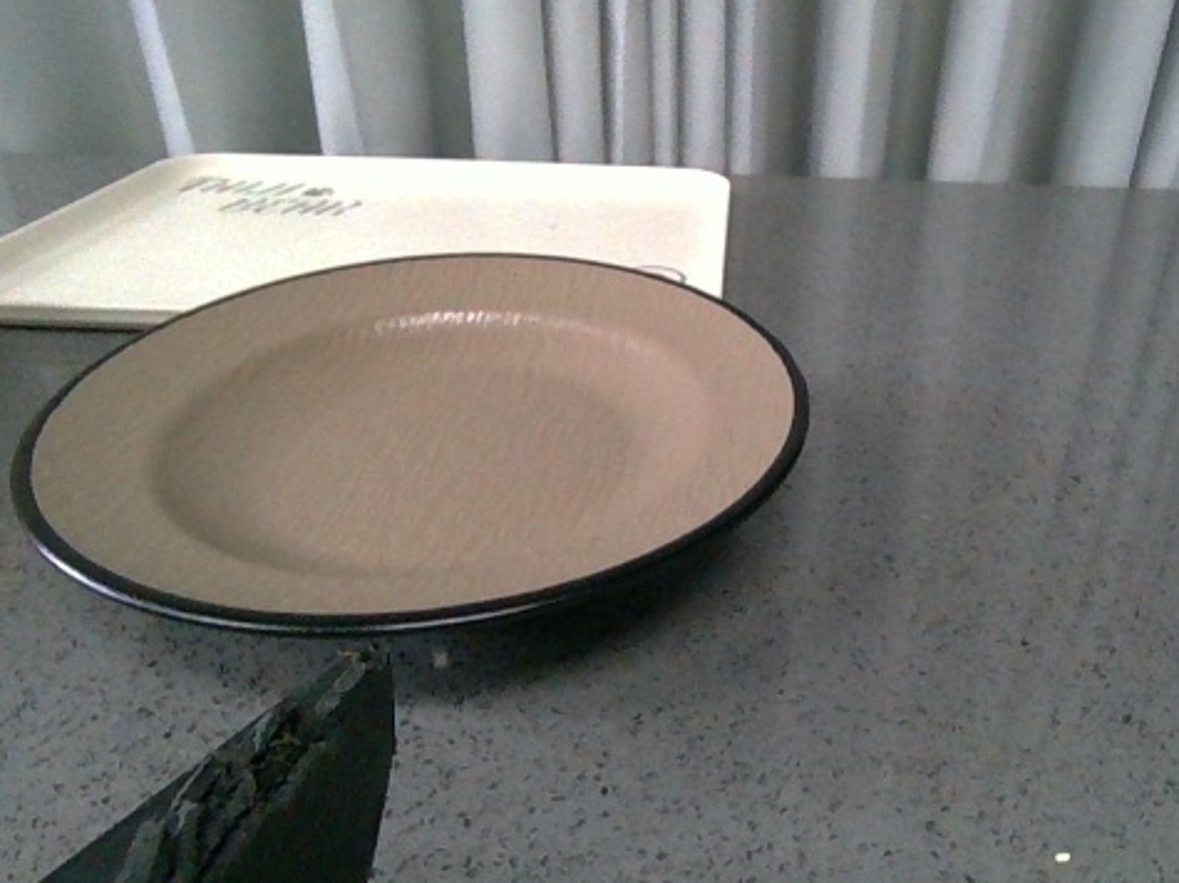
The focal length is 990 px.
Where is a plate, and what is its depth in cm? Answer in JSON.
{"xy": [475, 437], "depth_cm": 33.6}
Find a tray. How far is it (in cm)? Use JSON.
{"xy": [192, 231], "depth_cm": 59.4}
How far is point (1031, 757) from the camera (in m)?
0.25
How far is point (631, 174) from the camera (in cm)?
67.1
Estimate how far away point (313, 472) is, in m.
0.32
